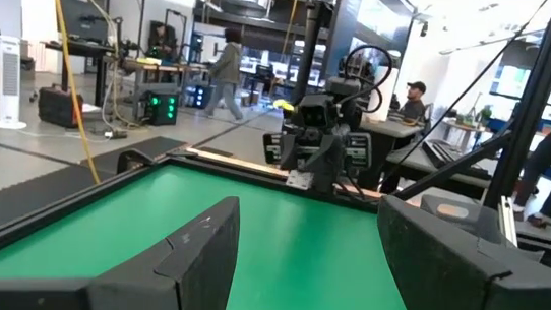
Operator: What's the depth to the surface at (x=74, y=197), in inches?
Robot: Looks like 19.8 inches.
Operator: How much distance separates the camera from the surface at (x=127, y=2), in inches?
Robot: Depth: 199.9 inches.
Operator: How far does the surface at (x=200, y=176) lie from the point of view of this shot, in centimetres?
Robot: Depth: 74.5 centimetres.
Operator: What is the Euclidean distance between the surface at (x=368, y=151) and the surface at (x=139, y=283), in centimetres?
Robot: About 49.4 centimetres.
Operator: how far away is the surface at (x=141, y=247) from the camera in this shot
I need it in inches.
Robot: That's 17.2 inches.
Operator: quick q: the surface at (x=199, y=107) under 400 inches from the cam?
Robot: Yes
